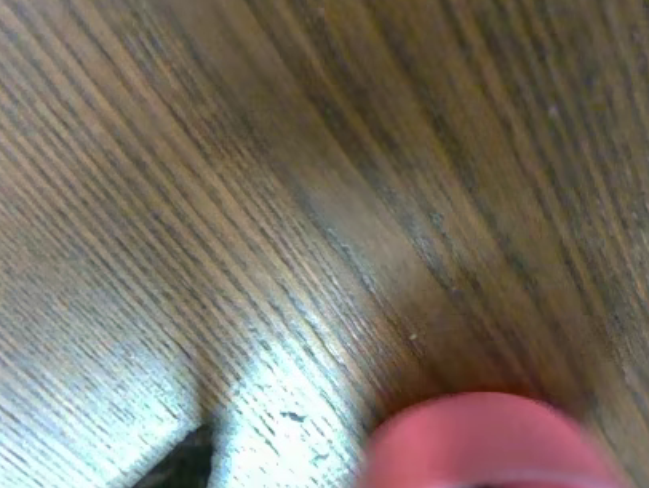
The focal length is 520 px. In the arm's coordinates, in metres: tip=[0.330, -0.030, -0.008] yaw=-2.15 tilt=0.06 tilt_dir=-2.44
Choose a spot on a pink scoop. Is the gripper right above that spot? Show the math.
Pink scoop: at (478, 439)
Spot straight below the gripper: (319, 440)
Offset right in the picture: about 0.026 m
Offset up in the picture: about 0.011 m
Picture right, in the arm's axes = (cos(yaw), sin(yaw)) = (cos(-2.15), sin(-2.15)) = (-0.547, -0.837)
Picture up, in the arm's axes = (-sin(yaw), cos(yaw)) = (0.837, -0.547)
Move = offset right * picture right + offset up * picture up = 0.026 * (-0.547, -0.837) + 0.011 * (0.837, -0.547) = (-0.005, -0.028) m
Goal = tip + move = (0.330, -0.030) + (-0.005, -0.028) = (0.325, -0.058) m
Length of the move = sqrt((-0.005)^2 + (-0.028)^2) = 0.028 m
Lined up (within 0.02 m)? 0.028 >= 0.02, so no
